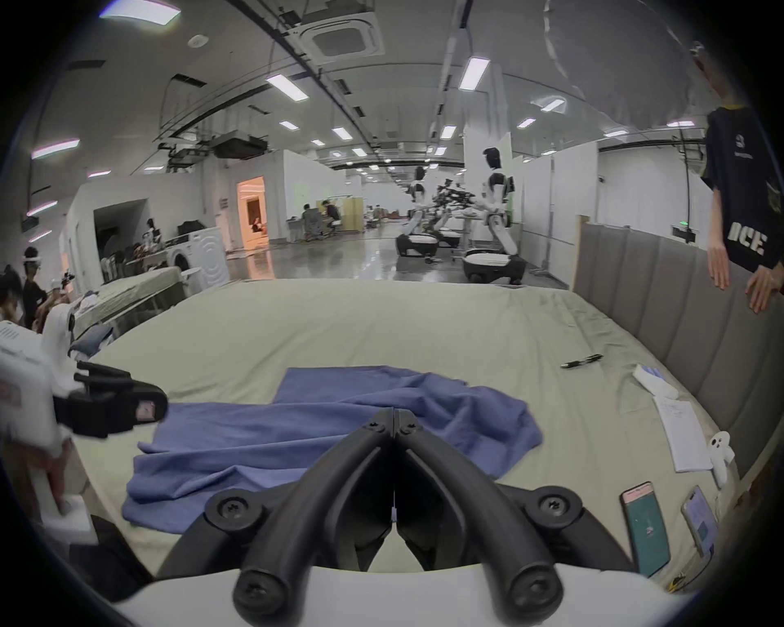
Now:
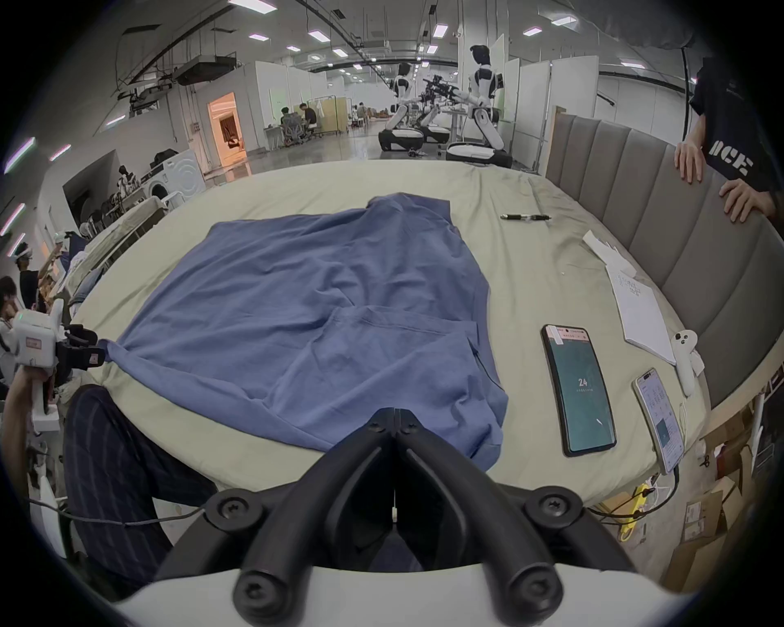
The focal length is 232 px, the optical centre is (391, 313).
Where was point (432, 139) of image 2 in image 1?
[445, 243]
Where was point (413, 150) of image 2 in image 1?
[429, 257]
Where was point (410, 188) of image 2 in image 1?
[464, 330]
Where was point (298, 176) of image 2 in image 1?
[333, 296]
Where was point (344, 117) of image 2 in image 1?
[360, 217]
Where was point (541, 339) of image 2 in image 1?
[620, 504]
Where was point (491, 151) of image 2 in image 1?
[507, 257]
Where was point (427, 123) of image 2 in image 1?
[440, 228]
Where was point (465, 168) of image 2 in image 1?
[503, 295]
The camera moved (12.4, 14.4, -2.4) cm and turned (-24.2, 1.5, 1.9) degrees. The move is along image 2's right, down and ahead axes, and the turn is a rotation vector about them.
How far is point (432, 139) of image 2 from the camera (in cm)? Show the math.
In image 1: (445, 243)
Lens distortion: too large to triangulate
Depth ≈ 385.4 cm
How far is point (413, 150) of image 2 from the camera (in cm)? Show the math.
In image 1: (429, 257)
Lens distortion: too large to triangulate
Depth ≈ 293.0 cm
